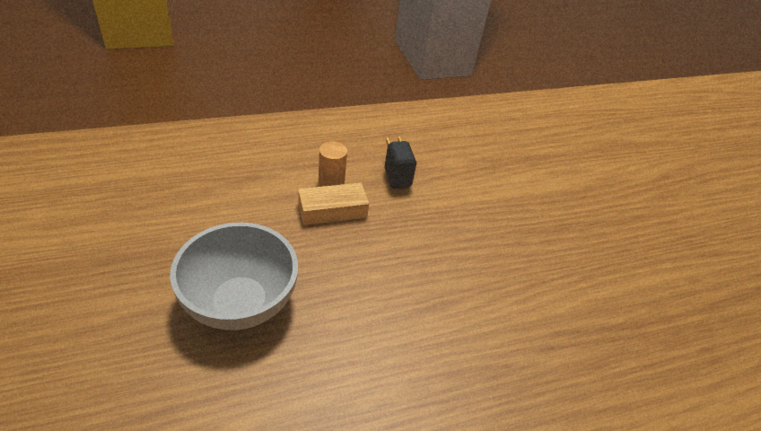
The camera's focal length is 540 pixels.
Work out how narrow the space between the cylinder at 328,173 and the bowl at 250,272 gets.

101 millimetres

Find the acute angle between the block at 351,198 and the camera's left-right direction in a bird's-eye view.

15°

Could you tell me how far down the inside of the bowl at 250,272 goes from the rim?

38 millimetres

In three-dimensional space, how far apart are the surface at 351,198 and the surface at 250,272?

115 millimetres

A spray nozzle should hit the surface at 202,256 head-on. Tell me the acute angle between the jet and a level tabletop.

24°

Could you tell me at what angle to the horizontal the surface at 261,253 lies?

57°

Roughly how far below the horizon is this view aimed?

45°

